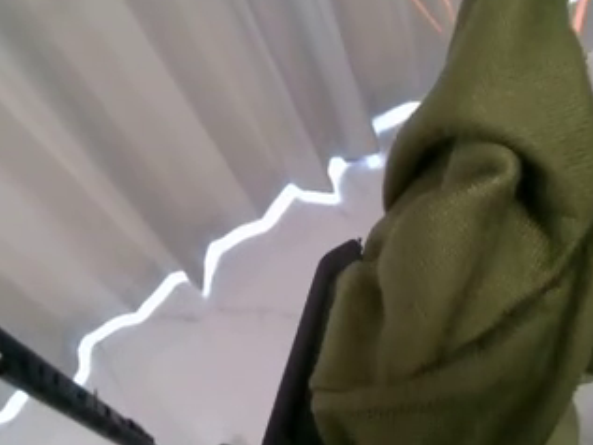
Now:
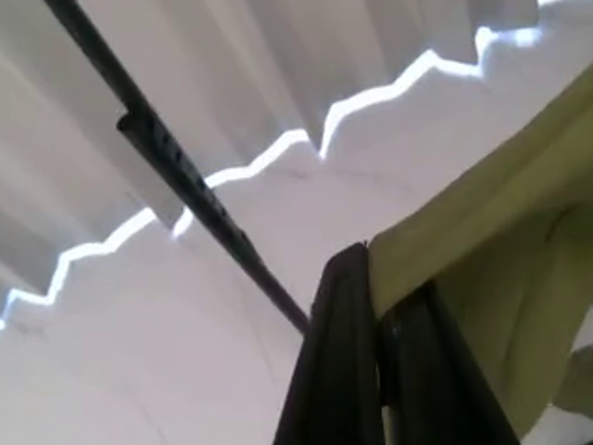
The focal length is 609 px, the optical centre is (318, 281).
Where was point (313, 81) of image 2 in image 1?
[184, 227]
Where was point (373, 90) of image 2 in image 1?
[244, 227]
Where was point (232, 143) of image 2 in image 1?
[117, 294]
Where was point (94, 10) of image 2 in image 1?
out of view
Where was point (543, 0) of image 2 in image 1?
[379, 130]
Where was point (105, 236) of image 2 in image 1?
[2, 403]
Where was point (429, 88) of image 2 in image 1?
[297, 217]
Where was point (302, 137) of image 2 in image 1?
[184, 279]
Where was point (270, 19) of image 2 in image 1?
[136, 184]
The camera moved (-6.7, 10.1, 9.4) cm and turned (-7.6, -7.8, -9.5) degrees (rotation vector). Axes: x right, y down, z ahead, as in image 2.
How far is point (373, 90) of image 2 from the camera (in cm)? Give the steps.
Same point in image 1: (244, 227)
Lens distortion: small
Corrected for the turn = (244, 227) rotated by (7.6, 7.8, 9.5) degrees = (343, 140)
Disparity in y = 140 - 90 = 50 px
Pixels from centre = 140 - 281 = -141 px
Depth = (focal length * move down - pixels from centre * move ahead) / disparity = (609 * 10.1 - (-141) * 9.4) / 50 = (6150.9 - (-1325.4)) / 50 = 7476.3 / 50 = 149.5 cm
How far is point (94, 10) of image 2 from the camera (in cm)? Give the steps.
Same point in image 1: out of view, so can't triangulate
Depth ≈ 112.4 cm
